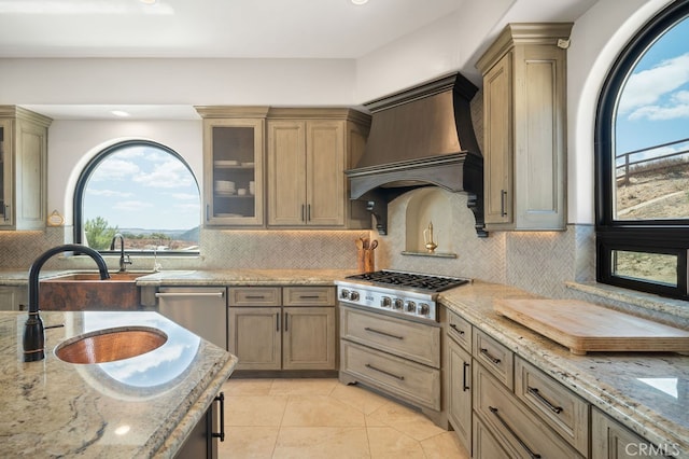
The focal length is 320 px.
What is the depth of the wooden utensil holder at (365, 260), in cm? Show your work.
Opposite edges: (365, 249), (365, 272)
Actual size ~ 24.0 cm
Apparent size = 272 - 249 = 23 px
Distance = focal length * actual size / apparent size = 320 * 24.0 / 23 = 333.9 cm
